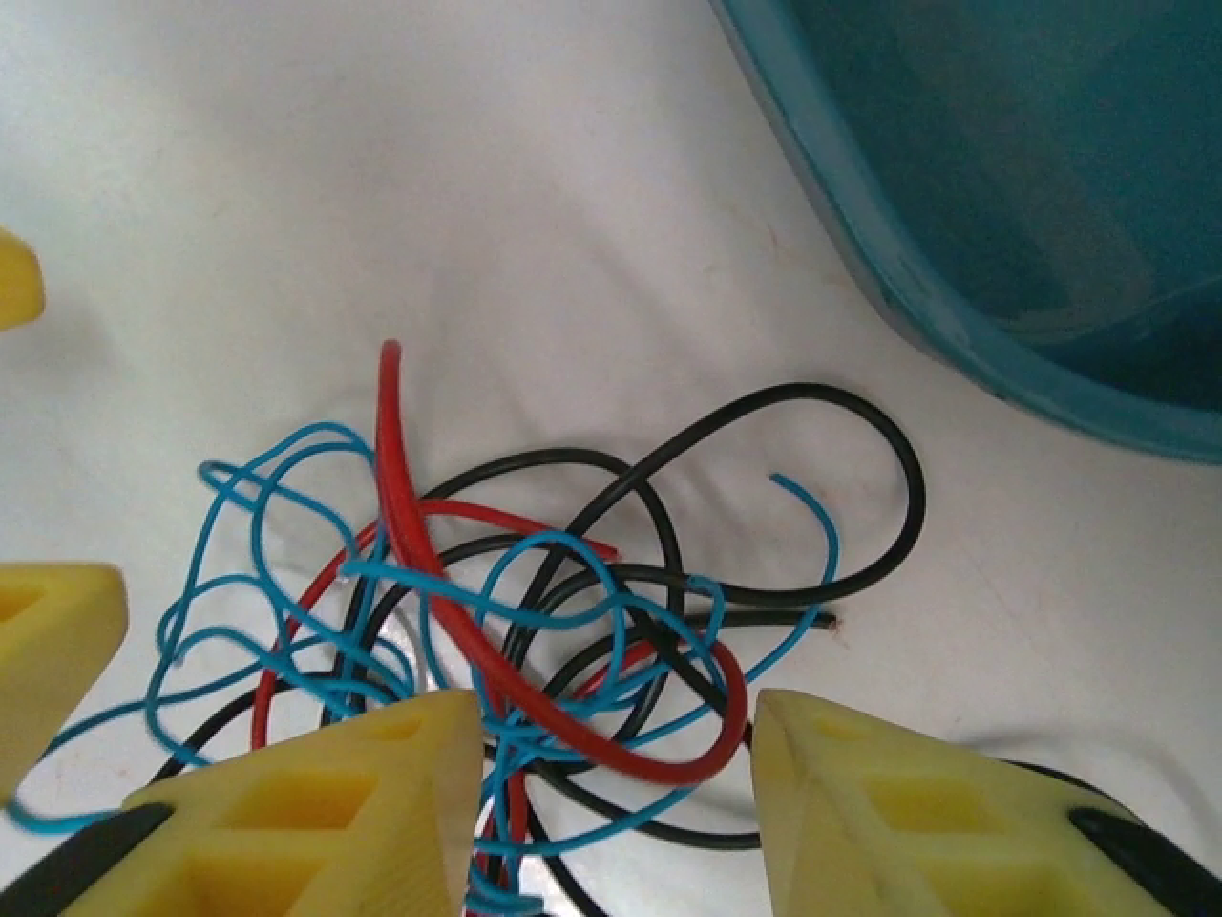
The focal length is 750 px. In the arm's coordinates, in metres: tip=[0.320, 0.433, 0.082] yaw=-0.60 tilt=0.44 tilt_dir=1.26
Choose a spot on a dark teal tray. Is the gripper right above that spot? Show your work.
Dark teal tray: at (1012, 157)
Going straight down, the gripper lands at: (651, 622)
Gap right in the picture ≈ 0.067 m
Gap up in the picture ≈ 0.088 m
Picture right, in the arm's axes = (cos(yaw), sin(yaw)) = (cos(-0.60), sin(-0.60)) = (0.825, -0.565)
Picture up, in the arm's axes = (-sin(yaw), cos(yaw)) = (0.565, 0.825)
Move = gap right * picture right + gap up * picture up = 0.067 * (0.825, -0.565) + 0.088 * (0.565, 0.825) = (0.105, 0.035) m
Goal = tip + move = (0.320, 0.433) + (0.105, 0.035) = (0.425, 0.468) m
Length of the move = sqrt(0.105^2 + 0.035^2) = 0.111 m
Lined up (within 0.02 m)? 0.111 >= 0.02, so no
